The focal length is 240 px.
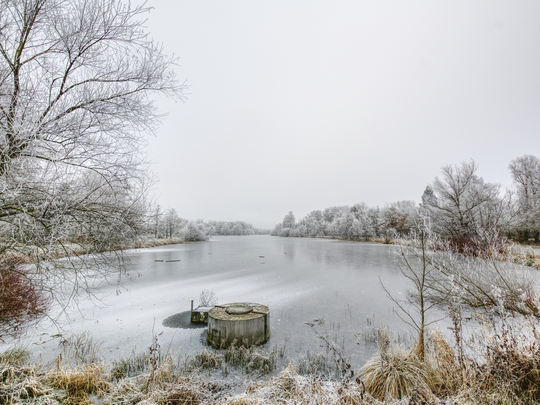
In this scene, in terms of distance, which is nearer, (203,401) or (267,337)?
(203,401)

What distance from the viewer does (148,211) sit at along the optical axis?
15.9 ft

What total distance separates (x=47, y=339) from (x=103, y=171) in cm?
473

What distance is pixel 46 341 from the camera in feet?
19.0

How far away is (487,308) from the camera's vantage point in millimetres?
6301

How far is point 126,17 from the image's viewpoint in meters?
3.83

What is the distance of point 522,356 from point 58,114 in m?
7.74

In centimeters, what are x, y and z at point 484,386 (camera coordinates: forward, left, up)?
(291, -271, -232)

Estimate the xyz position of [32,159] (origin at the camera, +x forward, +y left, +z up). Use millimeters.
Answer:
(3538, 3371, 613)

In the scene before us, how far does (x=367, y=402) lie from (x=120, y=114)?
5.79 m

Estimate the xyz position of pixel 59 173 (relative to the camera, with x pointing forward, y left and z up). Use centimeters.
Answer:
(358, 303, 42)

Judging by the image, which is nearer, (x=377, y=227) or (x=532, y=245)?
(x=532, y=245)

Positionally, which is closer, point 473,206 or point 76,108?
point 76,108

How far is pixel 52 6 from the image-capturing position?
356cm

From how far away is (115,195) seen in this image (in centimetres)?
450

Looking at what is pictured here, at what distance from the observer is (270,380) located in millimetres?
3654

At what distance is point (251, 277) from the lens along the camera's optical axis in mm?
13759

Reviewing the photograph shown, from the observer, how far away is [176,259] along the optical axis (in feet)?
69.2

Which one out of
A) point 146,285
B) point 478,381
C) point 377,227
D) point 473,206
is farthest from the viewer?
point 377,227

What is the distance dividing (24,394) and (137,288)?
8.77 m

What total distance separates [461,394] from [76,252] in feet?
20.3

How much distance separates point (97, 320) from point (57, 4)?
762 centimetres

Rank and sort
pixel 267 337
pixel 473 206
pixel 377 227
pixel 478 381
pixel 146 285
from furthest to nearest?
1. pixel 377 227
2. pixel 473 206
3. pixel 146 285
4. pixel 267 337
5. pixel 478 381
